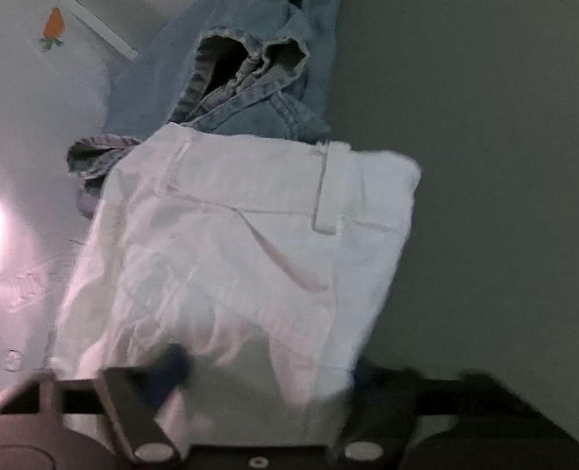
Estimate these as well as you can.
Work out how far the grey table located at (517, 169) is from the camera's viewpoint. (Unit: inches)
It's roughly 6 inches from the lens.
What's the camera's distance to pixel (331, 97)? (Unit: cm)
I'd say 25 centimeters.
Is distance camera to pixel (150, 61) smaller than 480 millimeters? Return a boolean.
true
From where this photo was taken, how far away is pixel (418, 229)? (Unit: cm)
Its depth is about 17 centimeters.
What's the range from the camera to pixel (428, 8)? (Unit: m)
0.24 meters.
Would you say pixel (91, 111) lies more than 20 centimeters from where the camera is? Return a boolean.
true
